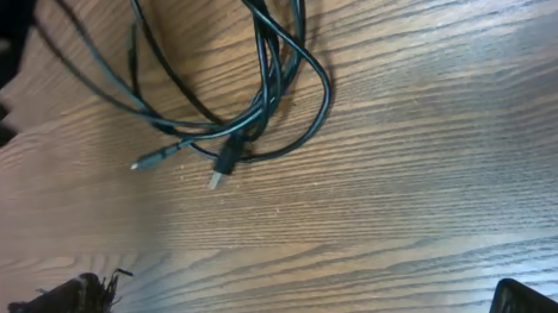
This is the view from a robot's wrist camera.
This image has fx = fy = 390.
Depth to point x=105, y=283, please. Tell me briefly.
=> From where the picture was taken, point x=105, y=283 is about 47.4 cm away.
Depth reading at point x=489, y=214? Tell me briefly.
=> The z-distance from the camera to point x=489, y=214 is 21.3 cm.
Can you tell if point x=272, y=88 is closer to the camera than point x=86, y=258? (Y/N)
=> Y
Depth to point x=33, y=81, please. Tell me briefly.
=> Point x=33, y=81 lies at roughly 42.7 cm from the camera.
